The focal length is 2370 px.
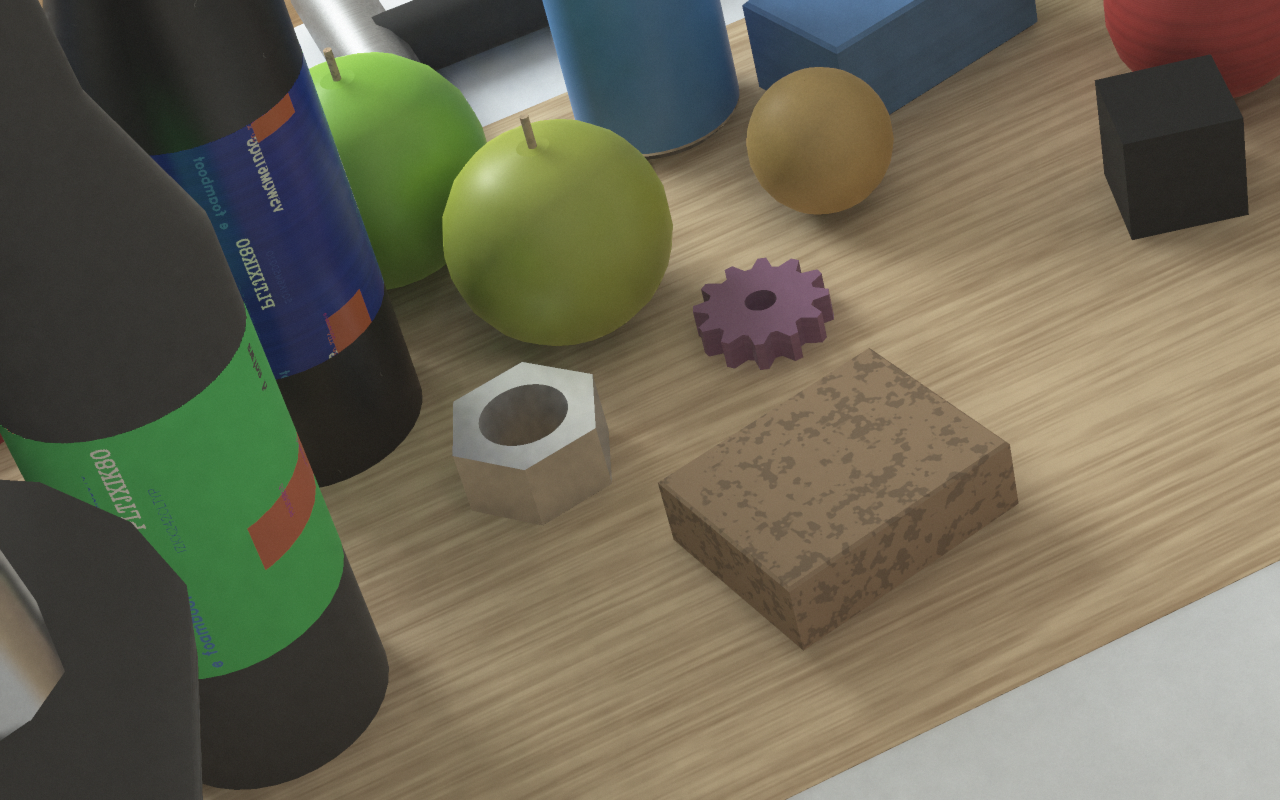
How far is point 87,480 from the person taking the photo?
0.51 metres

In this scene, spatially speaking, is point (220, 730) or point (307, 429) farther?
point (307, 429)

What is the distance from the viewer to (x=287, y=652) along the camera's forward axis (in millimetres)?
554

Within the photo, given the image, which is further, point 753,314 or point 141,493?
point 753,314

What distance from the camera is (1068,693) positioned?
54.6 cm

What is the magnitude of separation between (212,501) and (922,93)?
30.5 cm

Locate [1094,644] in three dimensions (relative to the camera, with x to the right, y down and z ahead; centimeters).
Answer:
(10.6, 5.7, 55.5)

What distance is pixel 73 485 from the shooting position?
51.3 cm

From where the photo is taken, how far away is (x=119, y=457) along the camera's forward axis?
1.660 ft

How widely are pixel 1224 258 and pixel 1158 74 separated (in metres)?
0.06

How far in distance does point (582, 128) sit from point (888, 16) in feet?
0.37

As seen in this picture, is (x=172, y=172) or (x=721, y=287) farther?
(x=721, y=287)

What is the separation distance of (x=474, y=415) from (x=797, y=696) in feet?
0.42

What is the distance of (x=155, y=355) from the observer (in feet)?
1.63

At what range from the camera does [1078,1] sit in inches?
29.90

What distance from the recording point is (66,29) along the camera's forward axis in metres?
0.57

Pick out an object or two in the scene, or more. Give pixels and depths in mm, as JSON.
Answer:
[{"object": "nut", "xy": [542, 464], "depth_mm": 615}, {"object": "box", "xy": [839, 495], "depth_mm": 578}]

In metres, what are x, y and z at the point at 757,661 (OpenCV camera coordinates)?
(0.028, 0.063, 0.573)
